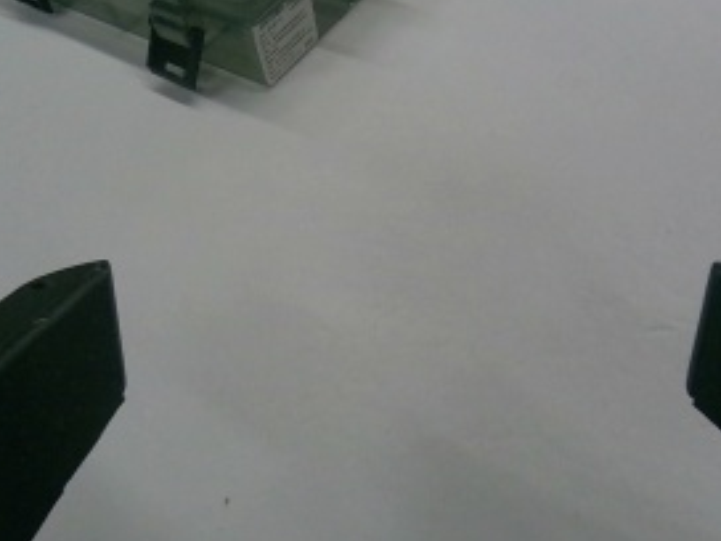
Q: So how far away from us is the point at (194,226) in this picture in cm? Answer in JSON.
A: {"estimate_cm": 20.9}
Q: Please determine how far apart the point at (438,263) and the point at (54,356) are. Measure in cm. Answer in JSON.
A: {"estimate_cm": 13.5}
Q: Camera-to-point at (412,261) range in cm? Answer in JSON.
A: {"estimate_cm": 19.2}
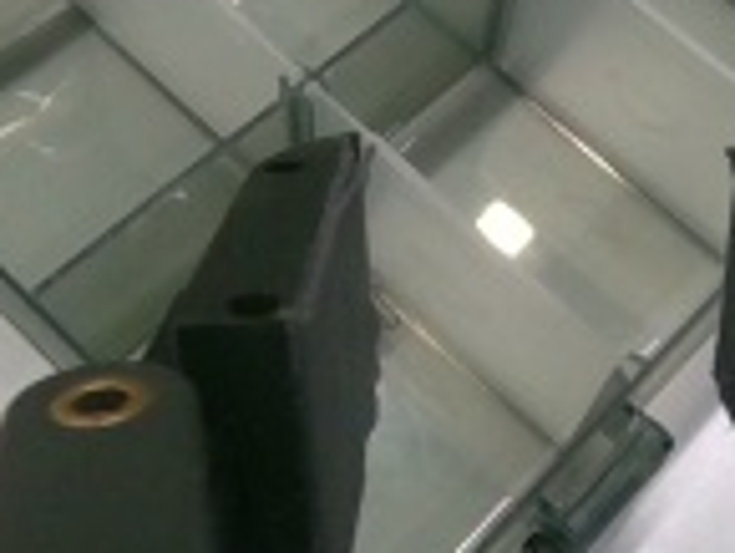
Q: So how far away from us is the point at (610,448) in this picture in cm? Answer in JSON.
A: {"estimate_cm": 14.2}
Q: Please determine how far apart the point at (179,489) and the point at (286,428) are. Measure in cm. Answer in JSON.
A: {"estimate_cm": 1.5}
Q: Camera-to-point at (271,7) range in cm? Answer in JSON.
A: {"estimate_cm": 21.6}
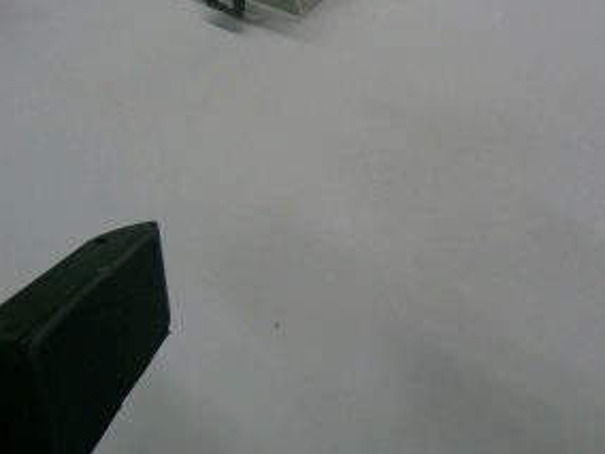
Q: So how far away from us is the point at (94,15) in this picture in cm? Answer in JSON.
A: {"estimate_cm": 28.4}
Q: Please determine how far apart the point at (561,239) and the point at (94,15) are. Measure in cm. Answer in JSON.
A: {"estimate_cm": 28.2}
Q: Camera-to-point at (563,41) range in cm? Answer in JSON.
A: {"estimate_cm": 20.2}
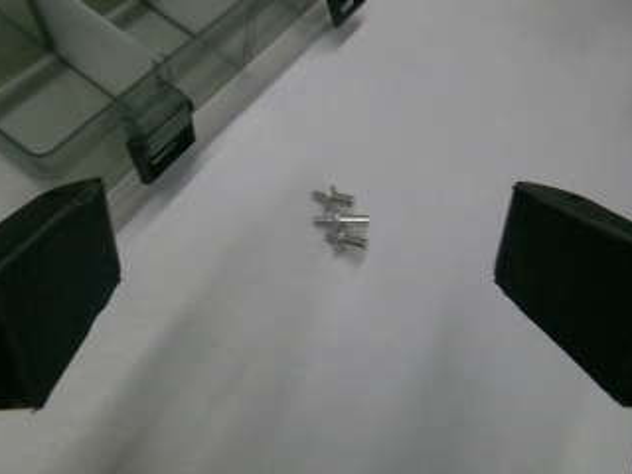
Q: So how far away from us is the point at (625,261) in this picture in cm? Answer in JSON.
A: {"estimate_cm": 6.8}
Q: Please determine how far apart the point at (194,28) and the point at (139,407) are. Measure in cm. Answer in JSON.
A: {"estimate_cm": 15.7}
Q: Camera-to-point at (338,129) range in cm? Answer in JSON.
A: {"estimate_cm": 19.0}
